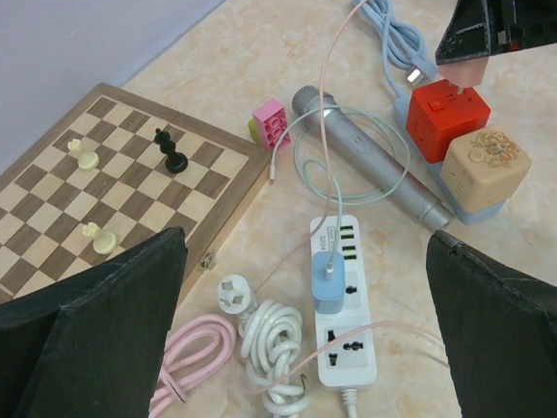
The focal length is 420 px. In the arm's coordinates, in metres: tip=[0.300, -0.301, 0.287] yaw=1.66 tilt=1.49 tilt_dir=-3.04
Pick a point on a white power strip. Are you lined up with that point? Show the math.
White power strip: pixel (347, 362)
Spot straight below the gripper: (335, 376)
Gap right in the image ≈ 0.011 m
Gap up in the image ≈ 0.011 m
Image right, in the arm's axes = (cos(yaw), sin(yaw)) = (cos(1.66), sin(1.66)) = (-0.089, 0.996)
Image up, in the arm's axes = (-sin(yaw), cos(yaw)) = (-0.996, -0.089)
Move = gap right * image right + gap up * image up = 0.011 * (-0.089, 0.996) + 0.011 * (-0.996, -0.089) = (-0.012, 0.010) m
Target = tip + move = (0.300, -0.301) + (-0.012, 0.010) = (0.288, -0.291) m
Length of the move = sqrt((-0.012)^2 + 0.010^2) = 0.016 m
Lined up (within 0.02 m)? 0.016 < 0.02, so yes
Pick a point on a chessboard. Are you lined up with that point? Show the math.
Chessboard: pixel (13, 245)
Spot straight below the gripper: (335, 376)
Gap right in the image ≈ -0.341 m
Gap up in the image ≈ 0.135 m
Image right, in the arm's axes = (cos(yaw), sin(yaw)) = (cos(1.66), sin(1.66)) = (-0.089, 0.996)
Image up, in the arm's axes = (-sin(yaw), cos(yaw)) = (-0.996, -0.089)
Move = gap right * image right + gap up * image up = -0.341 * (-0.089, 0.996) + 0.135 * (-0.996, -0.089) = (-0.104, -0.352) m
Target = tip + move = (0.300, -0.301) + (-0.104, -0.352) = (0.196, -0.653) m
Length of the move = sqrt((-0.104)^2 + (-0.352)^2) = 0.367 m
Lined up (within 0.02 m)? 0.367 >= 0.02, so no
